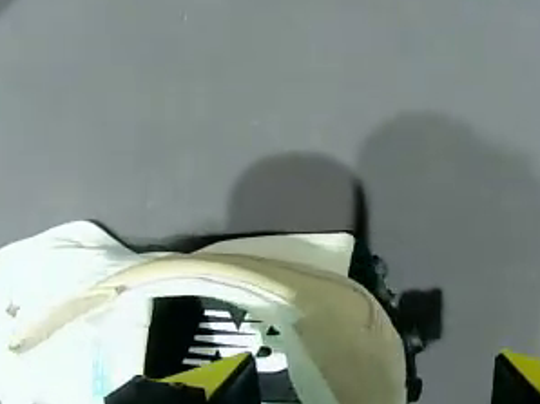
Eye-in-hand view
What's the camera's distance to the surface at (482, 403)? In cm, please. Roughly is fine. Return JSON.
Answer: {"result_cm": 17}
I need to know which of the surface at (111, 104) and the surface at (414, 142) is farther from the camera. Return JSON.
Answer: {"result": "surface at (111, 104)"}
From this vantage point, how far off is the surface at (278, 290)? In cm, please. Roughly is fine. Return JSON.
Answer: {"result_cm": 11}
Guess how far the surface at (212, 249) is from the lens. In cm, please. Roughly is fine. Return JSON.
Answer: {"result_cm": 19}
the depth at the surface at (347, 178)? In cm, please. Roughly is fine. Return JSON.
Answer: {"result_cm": 19}
